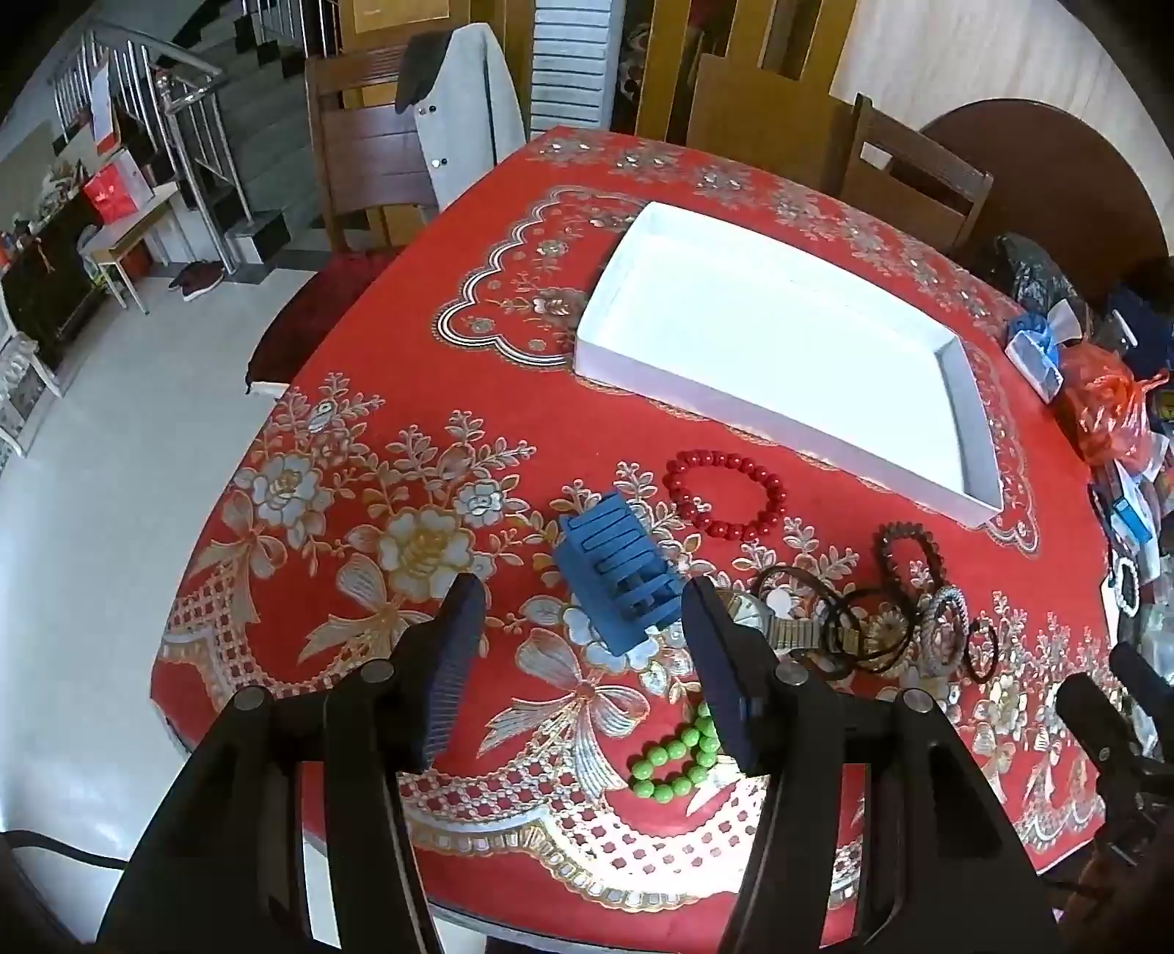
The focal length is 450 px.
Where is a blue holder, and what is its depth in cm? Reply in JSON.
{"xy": [625, 588], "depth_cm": 17.6}
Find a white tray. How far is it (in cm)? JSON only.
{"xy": [706, 316], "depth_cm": 32.0}
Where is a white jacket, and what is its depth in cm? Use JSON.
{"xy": [467, 127], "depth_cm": 65.1}
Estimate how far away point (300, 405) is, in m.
0.259
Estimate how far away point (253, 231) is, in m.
1.388
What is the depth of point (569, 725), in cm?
18.7
